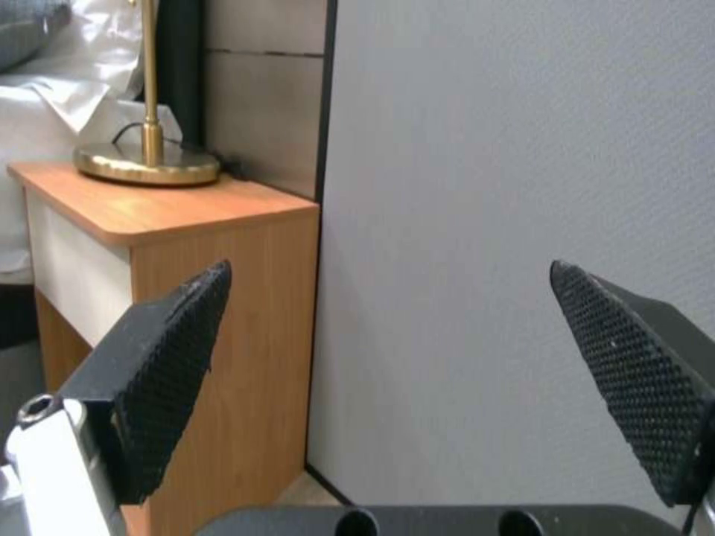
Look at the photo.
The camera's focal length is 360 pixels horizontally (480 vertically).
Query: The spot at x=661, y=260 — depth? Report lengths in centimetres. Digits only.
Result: 39
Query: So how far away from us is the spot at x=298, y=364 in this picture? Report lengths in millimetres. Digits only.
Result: 724
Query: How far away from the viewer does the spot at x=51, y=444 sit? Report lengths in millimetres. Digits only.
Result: 63
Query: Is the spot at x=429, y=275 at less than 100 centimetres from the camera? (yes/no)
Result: yes
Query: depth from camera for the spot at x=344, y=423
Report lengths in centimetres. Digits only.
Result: 73
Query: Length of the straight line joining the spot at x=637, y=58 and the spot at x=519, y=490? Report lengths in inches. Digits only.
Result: 18
